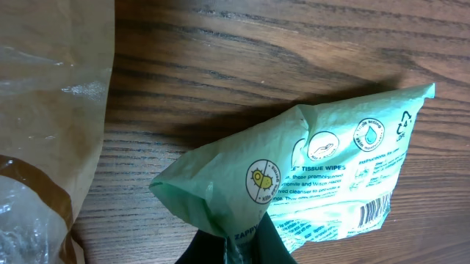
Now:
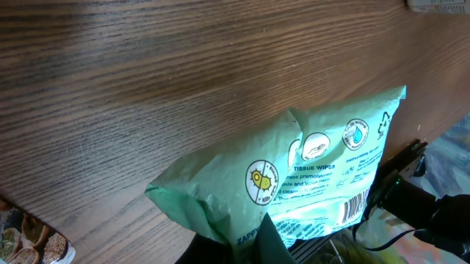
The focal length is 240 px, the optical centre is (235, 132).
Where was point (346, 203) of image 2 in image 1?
moved
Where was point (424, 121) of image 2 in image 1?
out of view
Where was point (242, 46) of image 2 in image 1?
hidden
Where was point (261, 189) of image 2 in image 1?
moved
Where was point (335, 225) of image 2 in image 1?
moved
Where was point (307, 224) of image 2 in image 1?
moved
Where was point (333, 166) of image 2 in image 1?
moved
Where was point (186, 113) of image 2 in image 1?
hidden
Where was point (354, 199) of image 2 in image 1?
moved
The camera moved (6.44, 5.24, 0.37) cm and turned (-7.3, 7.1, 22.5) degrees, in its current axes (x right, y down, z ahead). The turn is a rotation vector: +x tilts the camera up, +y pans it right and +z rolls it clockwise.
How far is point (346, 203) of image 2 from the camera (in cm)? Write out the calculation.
In image 1: it moved, so can't triangulate
Depth by eye ≈ 11.3 cm
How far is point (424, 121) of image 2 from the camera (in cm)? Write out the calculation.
In image 1: out of view, so can't triangulate
Depth by eye ≈ 46.5 cm
